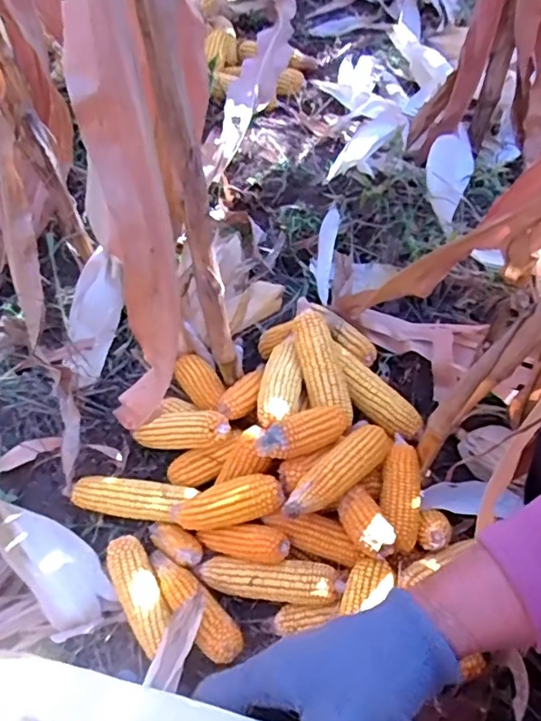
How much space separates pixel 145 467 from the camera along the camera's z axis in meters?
0.830

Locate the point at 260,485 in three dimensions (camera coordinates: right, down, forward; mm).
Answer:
(-12, 148, 686)

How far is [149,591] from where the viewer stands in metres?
0.698

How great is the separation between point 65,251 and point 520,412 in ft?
2.460

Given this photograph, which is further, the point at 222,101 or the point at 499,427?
the point at 222,101

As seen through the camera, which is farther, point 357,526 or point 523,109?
point 523,109

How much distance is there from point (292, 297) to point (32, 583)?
559 mm

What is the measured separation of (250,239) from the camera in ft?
3.064

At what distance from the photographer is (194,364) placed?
2.916 feet

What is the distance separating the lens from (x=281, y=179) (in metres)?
1.054

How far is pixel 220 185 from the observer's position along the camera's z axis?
3.467 feet

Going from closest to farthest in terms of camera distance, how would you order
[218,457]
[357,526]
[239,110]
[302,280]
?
[357,526]
[218,457]
[302,280]
[239,110]

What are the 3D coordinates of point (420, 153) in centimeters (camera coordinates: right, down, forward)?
(28.4, -39.0, 111.6)

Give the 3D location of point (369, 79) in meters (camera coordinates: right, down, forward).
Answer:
(0.210, -0.597, 1.267)

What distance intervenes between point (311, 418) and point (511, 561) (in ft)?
1.377

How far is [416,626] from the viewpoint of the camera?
11.47 inches

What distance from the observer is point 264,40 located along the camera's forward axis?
4.389 feet

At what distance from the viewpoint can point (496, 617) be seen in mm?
291

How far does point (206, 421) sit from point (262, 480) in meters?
0.117

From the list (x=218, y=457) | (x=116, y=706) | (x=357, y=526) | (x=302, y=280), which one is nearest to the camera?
(x=116, y=706)

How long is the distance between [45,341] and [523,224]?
0.729 meters

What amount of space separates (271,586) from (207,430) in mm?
208

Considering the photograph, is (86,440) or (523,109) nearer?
(86,440)
